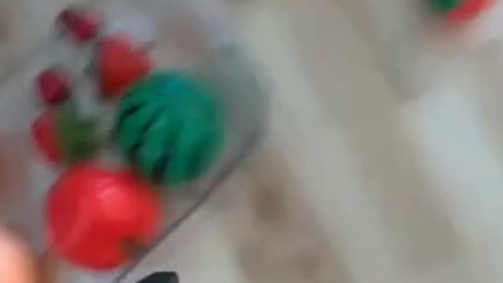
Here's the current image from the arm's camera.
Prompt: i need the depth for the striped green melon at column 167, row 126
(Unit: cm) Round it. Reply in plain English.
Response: I'd estimate 31 centimetres.

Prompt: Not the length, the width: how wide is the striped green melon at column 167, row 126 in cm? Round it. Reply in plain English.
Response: About 5 centimetres, judging by the image.

